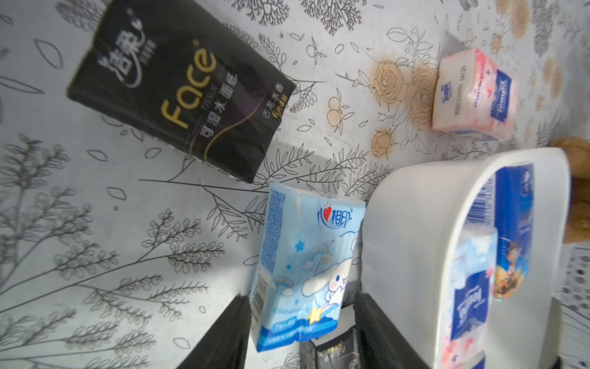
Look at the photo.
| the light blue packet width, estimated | 5.0 cm |
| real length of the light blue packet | 7.1 cm |
